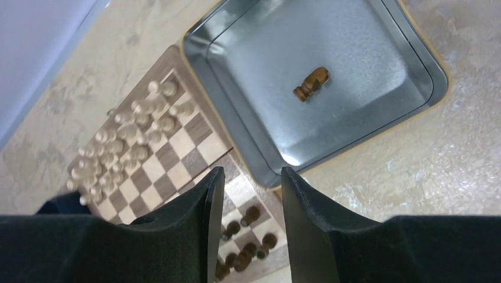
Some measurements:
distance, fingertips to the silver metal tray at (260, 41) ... 7.4 inches
